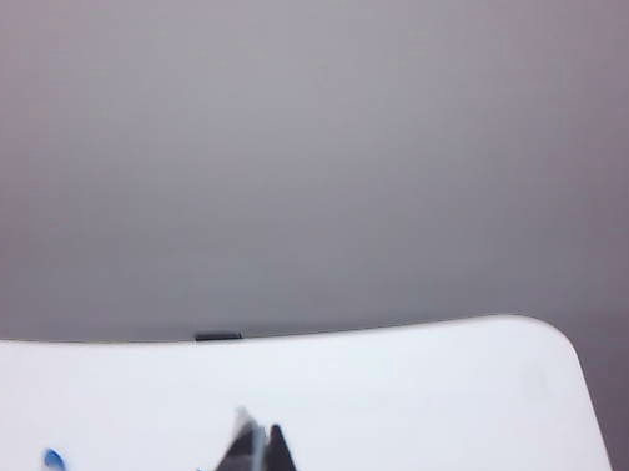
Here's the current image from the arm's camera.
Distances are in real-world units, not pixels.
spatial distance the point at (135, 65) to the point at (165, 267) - 33.7 cm.
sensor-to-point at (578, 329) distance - 84.7 cm.
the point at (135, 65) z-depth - 77.1 cm.
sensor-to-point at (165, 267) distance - 95.1 cm.
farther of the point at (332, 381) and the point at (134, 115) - The point at (134, 115).
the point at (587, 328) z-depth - 84.2 cm.
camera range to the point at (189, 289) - 96.4 cm.
